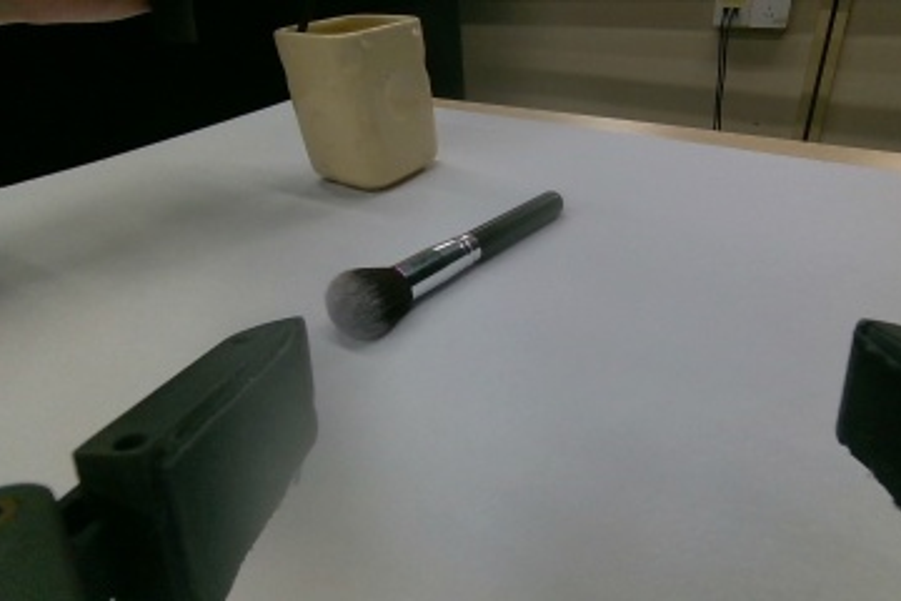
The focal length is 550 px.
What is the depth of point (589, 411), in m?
0.211
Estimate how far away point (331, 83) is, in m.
0.359
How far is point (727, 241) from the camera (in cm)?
31.2
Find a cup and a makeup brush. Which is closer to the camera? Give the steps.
Cup: pixel (354, 61), depth ≈ 35.0 cm
Makeup brush: pixel (371, 294), depth ≈ 25.1 cm
Compare the depths: 25.1 < 35.0
Closer: makeup brush
